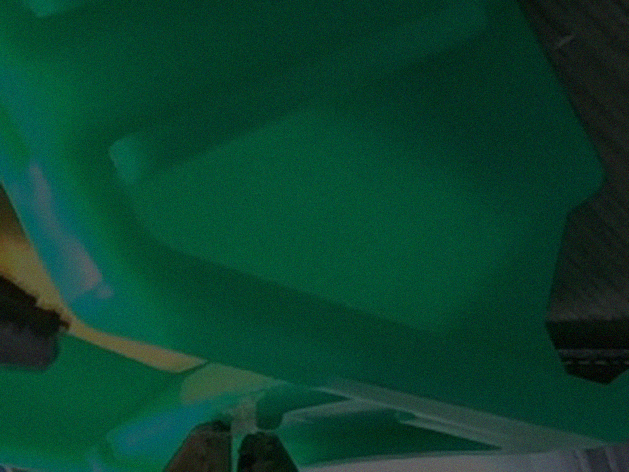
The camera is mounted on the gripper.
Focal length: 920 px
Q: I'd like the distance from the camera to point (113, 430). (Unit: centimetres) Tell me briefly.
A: About 17.4 centimeters from the camera.
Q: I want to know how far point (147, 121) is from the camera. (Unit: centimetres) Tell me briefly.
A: Around 7.8 centimeters.
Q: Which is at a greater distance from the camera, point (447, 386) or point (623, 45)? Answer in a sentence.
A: I'd go with point (623, 45).
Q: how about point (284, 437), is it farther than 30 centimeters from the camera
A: no
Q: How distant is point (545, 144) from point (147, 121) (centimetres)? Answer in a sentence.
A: The distance is about 6.0 centimeters.
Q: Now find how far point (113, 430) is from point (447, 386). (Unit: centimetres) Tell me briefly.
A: 10.1 centimeters or so.
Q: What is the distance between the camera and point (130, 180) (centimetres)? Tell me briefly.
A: Depth: 7.5 centimeters.
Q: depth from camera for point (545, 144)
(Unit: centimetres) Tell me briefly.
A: Roughly 12.0 centimeters from the viewpoint.
